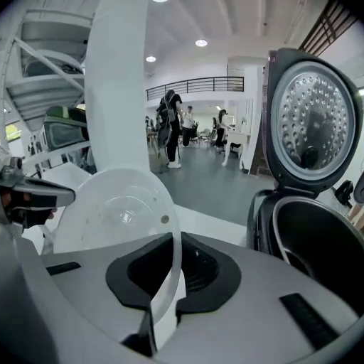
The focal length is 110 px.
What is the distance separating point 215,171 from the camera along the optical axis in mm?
2116

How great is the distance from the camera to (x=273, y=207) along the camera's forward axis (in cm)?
15.1

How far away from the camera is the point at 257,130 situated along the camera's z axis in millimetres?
1575

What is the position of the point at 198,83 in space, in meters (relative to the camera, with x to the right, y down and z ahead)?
(0.841, -4.834, 4.123)

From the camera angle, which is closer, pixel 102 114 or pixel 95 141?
pixel 102 114

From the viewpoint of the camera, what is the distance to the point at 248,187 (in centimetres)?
161.7

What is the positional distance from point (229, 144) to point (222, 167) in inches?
20.66

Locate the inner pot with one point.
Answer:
(324,245)

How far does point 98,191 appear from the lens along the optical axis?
5.84 inches

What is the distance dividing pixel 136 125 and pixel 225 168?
211.2cm

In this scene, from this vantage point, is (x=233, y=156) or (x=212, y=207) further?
(x=233, y=156)

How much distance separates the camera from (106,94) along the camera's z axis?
31.5 centimetres

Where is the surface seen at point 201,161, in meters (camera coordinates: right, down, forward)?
(0.485, -0.517, 2.595)

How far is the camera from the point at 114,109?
37.3cm

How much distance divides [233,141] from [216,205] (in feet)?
5.021

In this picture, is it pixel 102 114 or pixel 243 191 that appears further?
pixel 243 191

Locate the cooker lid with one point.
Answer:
(313, 128)

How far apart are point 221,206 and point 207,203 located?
0.172 metres

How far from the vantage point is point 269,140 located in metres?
0.150
